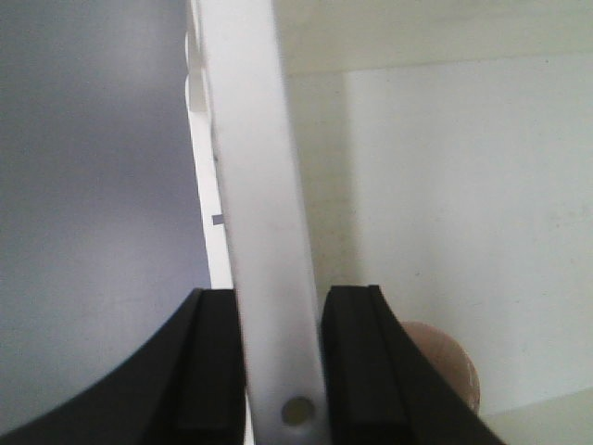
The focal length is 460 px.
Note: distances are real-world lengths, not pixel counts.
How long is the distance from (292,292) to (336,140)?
0.889 ft

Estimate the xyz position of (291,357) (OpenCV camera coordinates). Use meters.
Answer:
(0.001, 0.028, 0.083)

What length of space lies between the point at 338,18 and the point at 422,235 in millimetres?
174

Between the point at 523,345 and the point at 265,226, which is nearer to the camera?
the point at 265,226

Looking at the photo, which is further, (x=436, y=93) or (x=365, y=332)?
(x=436, y=93)

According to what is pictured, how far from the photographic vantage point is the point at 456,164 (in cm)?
34.7

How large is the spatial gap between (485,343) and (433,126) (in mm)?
171

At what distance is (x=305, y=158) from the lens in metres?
0.344

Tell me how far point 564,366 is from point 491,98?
0.216 m

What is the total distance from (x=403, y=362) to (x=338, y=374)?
0.012 metres

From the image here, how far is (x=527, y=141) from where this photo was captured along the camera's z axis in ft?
1.189

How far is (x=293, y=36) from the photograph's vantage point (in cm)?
24.6

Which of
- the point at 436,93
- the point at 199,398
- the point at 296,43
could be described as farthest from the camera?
the point at 436,93

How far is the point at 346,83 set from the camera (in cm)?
34.9

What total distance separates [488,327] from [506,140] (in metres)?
0.145

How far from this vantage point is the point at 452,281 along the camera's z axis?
344 mm

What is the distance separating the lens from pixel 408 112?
351 millimetres

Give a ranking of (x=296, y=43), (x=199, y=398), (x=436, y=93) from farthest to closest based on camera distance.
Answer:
1. (x=436, y=93)
2. (x=296, y=43)
3. (x=199, y=398)

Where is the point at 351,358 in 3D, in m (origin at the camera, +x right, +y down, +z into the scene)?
(0.012, 0.027, 0.081)

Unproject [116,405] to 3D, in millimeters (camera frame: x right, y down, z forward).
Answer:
(-25, 30, 68)

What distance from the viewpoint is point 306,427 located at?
82 millimetres

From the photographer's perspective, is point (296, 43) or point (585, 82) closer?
point (296, 43)

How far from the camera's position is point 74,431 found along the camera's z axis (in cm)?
6.2
